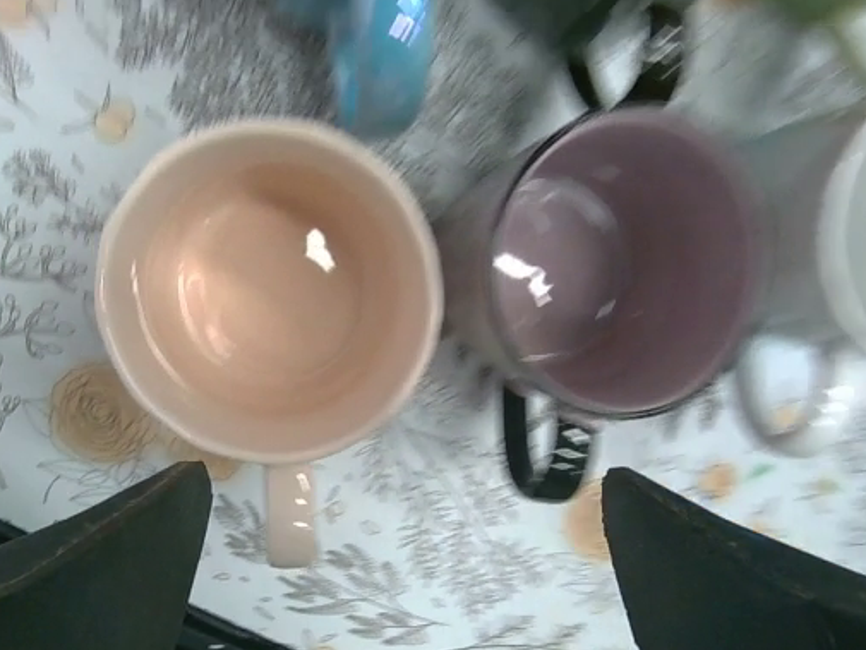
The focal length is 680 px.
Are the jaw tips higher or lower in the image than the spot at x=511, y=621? higher
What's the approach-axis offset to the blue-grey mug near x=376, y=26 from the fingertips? 94 mm
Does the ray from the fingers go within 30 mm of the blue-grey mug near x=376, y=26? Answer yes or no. no
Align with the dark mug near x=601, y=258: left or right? right
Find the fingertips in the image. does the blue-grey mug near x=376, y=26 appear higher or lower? higher
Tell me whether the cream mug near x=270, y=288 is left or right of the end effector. left
